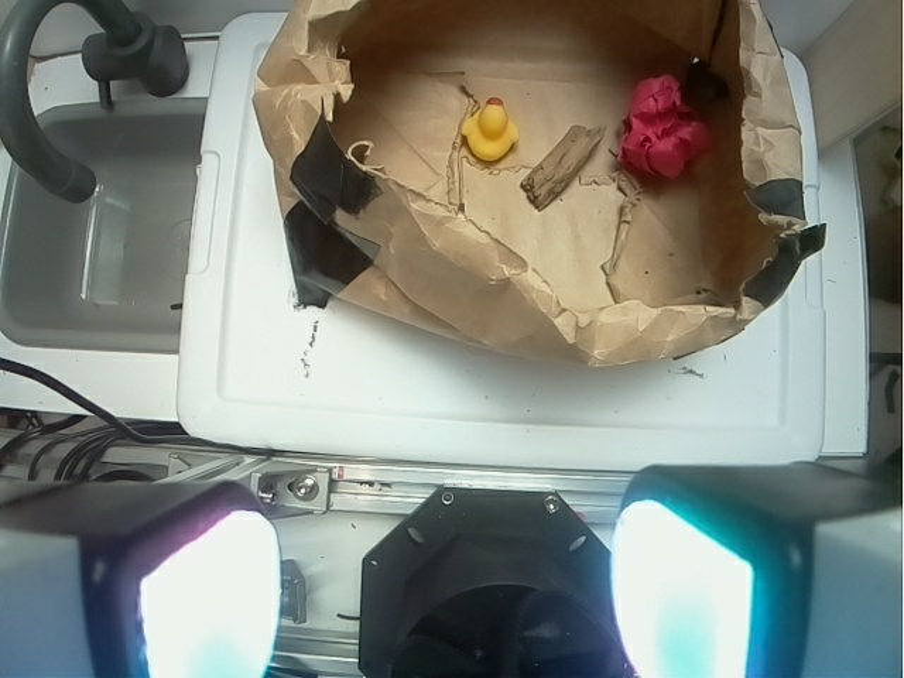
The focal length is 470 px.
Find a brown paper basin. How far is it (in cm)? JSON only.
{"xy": [466, 270], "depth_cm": 17.2}
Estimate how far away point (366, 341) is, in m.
0.292
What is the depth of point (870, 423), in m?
0.277
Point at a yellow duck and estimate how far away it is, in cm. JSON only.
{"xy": [490, 130], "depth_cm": 27.9}
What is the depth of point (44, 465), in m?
0.316
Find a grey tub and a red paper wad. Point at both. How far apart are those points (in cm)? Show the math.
Grey tub: at (99, 240), depth ≈ 35.2 cm
Red paper wad: at (664, 127), depth ≈ 25.7 cm
Difference in the image plane ≈ 39.7 cm
Depth difference = 35.2 - 25.7 = 9.5 cm
Straight-line distance = √(difference in the image plane² + depth difference²) = √(39.7² + 9.5²) = 40.8 cm
